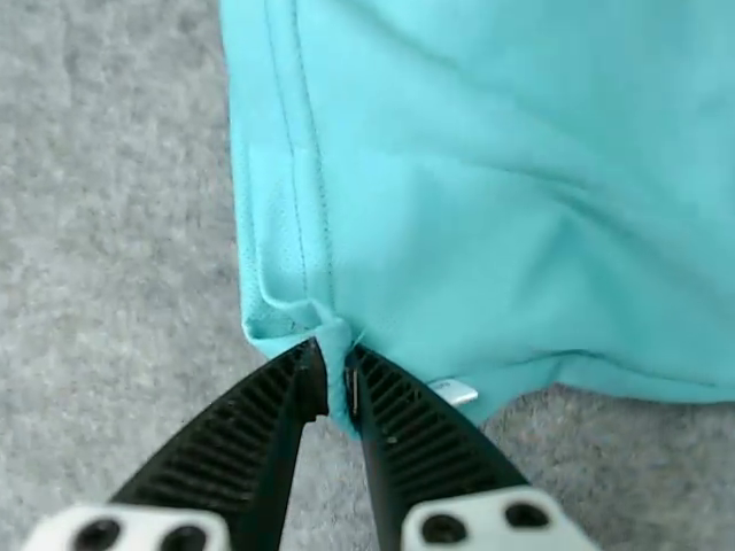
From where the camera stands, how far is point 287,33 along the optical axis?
14.9cm

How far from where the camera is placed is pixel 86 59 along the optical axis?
0.512 feet

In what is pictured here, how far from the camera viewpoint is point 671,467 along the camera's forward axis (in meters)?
0.164

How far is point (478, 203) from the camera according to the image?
5.83 inches

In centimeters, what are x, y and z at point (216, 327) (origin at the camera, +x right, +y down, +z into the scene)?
(-4.4, 1.8, 16.4)

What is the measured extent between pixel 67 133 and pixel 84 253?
36 millimetres

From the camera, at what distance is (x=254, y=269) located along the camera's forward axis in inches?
5.92

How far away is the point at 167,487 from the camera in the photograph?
0.268 ft

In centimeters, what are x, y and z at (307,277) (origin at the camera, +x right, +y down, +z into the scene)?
(-1.4, 0.2, 14.9)

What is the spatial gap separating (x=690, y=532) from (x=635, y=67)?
14.5 cm

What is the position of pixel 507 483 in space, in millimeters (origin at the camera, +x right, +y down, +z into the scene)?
(24, 34, 83)

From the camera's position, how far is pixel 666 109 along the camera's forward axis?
0.491 feet

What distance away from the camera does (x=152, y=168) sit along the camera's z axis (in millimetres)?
159

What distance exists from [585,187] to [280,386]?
0.330ft

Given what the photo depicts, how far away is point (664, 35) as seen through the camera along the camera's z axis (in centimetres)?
14.9

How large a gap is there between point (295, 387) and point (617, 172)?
0.108m

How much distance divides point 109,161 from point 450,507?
13.9cm

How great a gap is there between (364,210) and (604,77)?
7.8 cm
